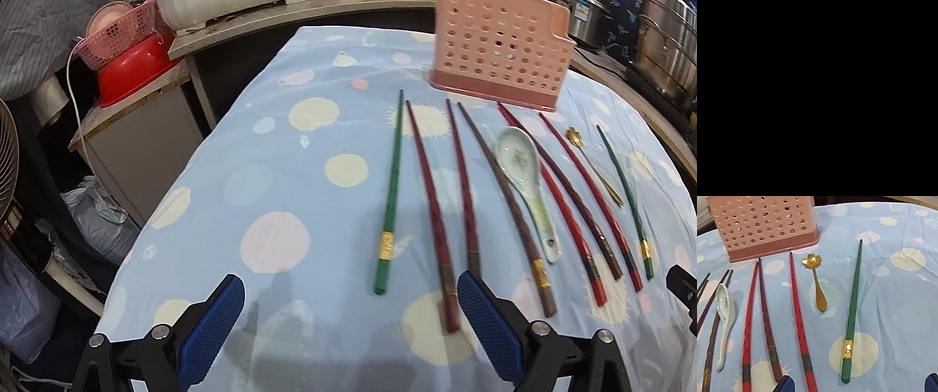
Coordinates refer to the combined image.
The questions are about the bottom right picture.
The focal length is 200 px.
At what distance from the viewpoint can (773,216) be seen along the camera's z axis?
309 millimetres

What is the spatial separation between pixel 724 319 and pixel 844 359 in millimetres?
171

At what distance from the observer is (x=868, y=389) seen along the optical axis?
0.469 ft

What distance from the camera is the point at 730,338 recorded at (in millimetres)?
218

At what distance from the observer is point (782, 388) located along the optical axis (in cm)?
9.5

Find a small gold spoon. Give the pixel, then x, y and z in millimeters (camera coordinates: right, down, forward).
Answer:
(817,283), at (0, -14, 258)

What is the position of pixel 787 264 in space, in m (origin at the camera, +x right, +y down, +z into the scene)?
(-0.048, -0.047, 0.309)

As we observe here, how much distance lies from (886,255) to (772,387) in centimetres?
22.9

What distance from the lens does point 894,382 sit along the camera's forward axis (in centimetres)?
14.2

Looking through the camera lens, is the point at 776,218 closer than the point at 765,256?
Yes

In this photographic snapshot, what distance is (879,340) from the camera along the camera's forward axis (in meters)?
0.175

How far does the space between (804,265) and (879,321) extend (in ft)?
0.501

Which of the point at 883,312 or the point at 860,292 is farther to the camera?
the point at 860,292

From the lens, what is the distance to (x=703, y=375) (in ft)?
0.591

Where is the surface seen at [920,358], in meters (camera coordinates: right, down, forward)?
(0.091, 0.057, 0.151)

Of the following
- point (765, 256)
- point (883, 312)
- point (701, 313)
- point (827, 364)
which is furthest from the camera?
point (765, 256)

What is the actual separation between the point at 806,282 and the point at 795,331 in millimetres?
79

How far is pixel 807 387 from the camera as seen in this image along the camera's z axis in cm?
15.7

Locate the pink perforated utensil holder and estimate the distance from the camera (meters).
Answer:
[763, 218], 0.311 meters
